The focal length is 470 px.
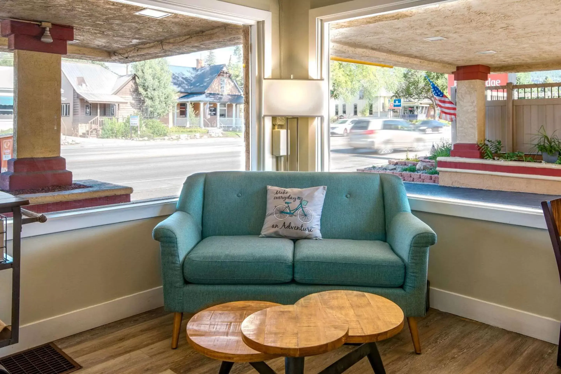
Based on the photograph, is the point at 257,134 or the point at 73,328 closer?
the point at 73,328

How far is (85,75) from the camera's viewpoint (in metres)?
2.96

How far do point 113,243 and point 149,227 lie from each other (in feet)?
0.93

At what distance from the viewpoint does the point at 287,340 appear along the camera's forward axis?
5.59 ft

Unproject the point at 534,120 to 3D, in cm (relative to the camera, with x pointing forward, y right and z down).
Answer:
(271, 145, -38)

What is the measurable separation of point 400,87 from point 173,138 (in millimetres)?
1696

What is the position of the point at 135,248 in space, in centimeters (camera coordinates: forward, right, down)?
(322, -98, 42)

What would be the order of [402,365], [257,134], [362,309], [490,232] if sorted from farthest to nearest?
[257,134], [490,232], [402,365], [362,309]

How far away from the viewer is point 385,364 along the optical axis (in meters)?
2.52

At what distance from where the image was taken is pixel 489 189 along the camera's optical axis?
2988 mm

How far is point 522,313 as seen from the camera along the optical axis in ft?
9.50

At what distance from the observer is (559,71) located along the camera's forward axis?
2.70 m

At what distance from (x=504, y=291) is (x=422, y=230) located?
2.81 feet

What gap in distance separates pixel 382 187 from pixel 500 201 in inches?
29.3

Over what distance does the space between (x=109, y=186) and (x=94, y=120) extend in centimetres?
43

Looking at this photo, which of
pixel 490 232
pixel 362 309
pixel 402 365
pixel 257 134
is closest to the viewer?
pixel 362 309

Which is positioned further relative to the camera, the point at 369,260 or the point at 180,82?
the point at 180,82

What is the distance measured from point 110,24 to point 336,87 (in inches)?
69.4

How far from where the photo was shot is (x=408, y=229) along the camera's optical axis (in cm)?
271

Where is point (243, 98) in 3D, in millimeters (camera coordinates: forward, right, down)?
(3848, -296, -722)

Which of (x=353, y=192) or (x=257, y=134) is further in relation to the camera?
(x=257, y=134)

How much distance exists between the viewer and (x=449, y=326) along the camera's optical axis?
3.00 metres

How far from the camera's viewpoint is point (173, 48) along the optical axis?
3.41 metres
